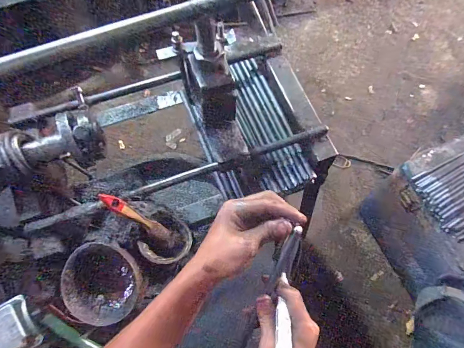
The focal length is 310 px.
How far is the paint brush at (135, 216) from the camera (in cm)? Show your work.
Edge pixels: (99, 193), (174, 244)
True size parallel to the image plane ≈ 14.5 cm
Apparent size = √((174 - 99)² + (244 - 193)²) = 91 px
Depth = focal length · true size / apparent size = 310 · 14.5 / 91 = 49.4 cm
